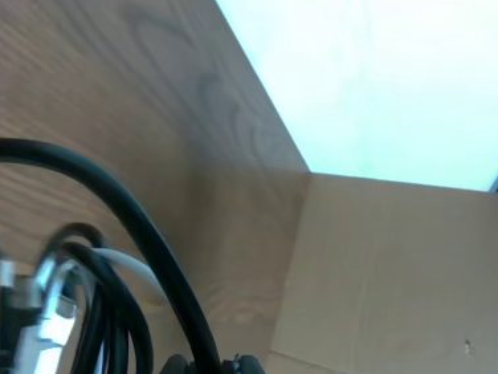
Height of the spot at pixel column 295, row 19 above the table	8.0 cm
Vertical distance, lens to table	24.1 cm
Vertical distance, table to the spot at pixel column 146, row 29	0.0 cm
